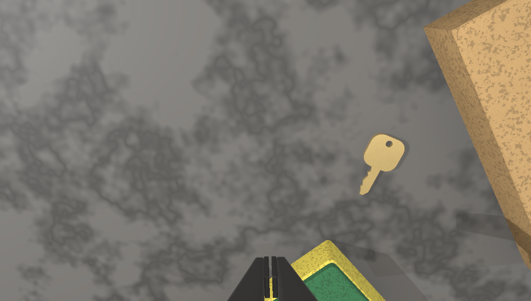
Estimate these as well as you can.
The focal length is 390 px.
Q: Check the wrist cam and decide if the hand goes up or down to aim at the key @ (380, 157). Use a full sentence.
A: Pointing the TCP at the key @ (380, 157) means moving it in the image up.
Q: How far to go forward till I'm level with the key @ (380, 157)? (in millimeters) Use a full sentence.
A: The approach-axis offset between the TCP and the key @ (380, 157) is 79 mm.
Q: the 3d offset from hand to point (355, 76) in hand frame
(in millimeters) Use a full sentence.
A: My fingers reach point (355, 76) once I move 49 mm to the right, 73 mm up and 78 mm forward.
Q: What left/right and up/down correction puts point (354, 26) dead ahead of the jaws? (in millimeters) Use a full sentence.
A: Depth aside, aligning with point (354, 26) needs a move of 46 mm to the right and 100 mm up.
Q: How much do the fingers need to go left or right to get in line with the key @ (380, 157)? (in millimeters) Use a full sentence.
A: The left/right displacement of the key @ (380, 157) relative to the tool tip is 66 mm to the right.
Q: Say the depth of point (354, 26). (in millimeters) Use a full sentence.
A: From where the picture was taken, point (354, 26) is about 211 mm away.
Q: What's the horizontal offset of point (293, 264) from the tool tip in this view? (in millimeters) Use a full sentence.
A: The TCP must translate sideways to align with point (293, 264), by 17 mm to the right.
